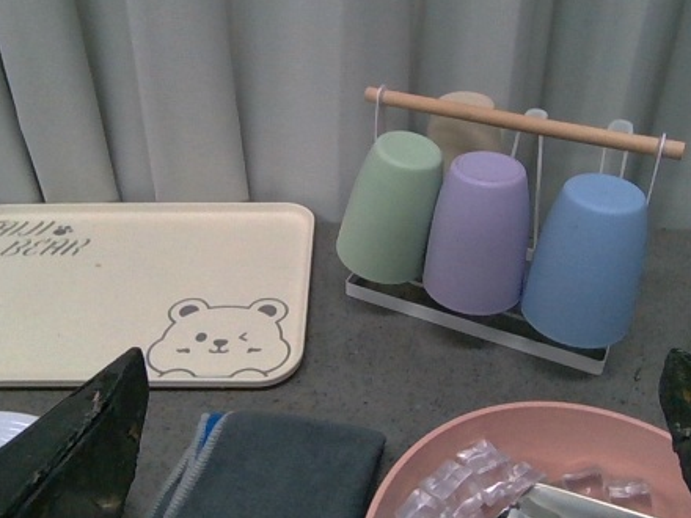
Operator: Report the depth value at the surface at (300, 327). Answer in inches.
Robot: 21.3
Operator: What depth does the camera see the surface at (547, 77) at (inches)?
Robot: 25.5
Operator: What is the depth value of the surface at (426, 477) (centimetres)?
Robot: 32.6
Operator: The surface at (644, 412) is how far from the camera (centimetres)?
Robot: 47.0
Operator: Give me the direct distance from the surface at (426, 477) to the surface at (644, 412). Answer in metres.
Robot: 0.231
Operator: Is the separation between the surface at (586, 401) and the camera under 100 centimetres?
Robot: yes
